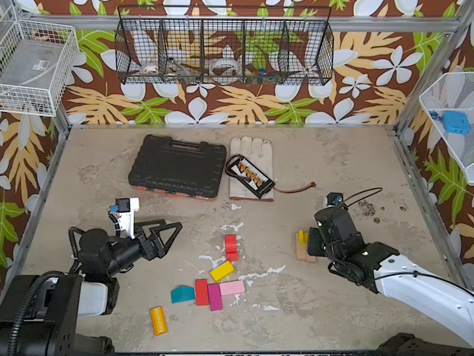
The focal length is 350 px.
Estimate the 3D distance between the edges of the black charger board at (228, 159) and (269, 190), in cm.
16.0
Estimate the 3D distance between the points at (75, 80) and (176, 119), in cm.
35.2
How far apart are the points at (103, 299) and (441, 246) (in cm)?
89.5
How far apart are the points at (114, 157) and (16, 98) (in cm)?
39.4
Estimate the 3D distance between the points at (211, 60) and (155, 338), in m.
0.74
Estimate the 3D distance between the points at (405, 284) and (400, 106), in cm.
82.9
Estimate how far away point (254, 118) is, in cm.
125.6
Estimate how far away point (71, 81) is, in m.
1.12
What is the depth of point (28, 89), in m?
0.77
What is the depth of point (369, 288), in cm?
61.6
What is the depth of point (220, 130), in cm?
122.5
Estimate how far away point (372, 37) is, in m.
1.00
